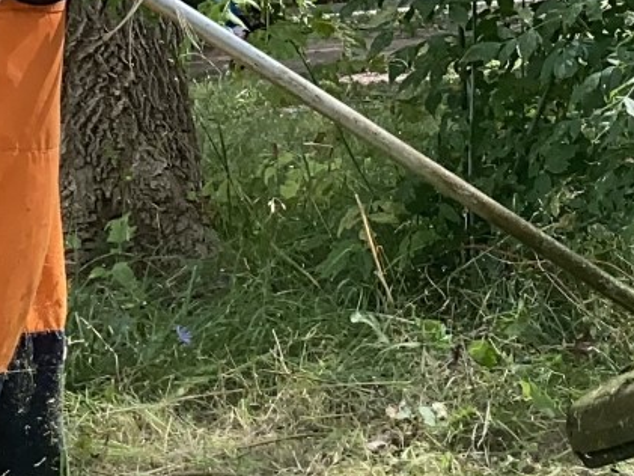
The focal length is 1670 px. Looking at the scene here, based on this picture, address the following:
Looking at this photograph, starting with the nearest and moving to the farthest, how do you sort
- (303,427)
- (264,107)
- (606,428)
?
(606,428) → (303,427) → (264,107)

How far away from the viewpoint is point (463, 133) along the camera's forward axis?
430cm

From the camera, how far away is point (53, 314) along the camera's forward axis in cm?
306

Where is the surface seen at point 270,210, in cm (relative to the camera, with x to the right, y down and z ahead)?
(-14, -8, 497)

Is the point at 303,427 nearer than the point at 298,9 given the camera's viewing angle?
Yes

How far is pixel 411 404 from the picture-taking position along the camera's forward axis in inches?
148

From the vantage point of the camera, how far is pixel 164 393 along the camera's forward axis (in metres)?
3.99

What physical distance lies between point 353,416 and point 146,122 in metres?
1.40

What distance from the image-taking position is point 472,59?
162 inches

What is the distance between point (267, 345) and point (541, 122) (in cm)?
89

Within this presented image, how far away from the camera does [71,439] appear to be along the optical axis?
3.70 meters

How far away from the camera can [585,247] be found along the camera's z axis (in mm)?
4294

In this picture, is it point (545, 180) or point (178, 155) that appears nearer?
point (545, 180)

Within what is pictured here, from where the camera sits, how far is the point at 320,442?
3667 millimetres

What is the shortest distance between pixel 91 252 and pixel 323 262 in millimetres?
707

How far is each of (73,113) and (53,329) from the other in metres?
1.84

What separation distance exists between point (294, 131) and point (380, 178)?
1399 millimetres

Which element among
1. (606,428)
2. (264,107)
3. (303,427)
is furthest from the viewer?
(264,107)

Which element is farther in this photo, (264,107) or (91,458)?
(264,107)

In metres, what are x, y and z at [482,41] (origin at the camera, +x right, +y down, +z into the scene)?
(0.42, -0.49, 4.22)

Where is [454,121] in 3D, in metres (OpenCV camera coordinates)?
(0.35, -0.30, 4.31)

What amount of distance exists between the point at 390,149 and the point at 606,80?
86cm

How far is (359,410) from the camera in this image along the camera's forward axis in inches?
150
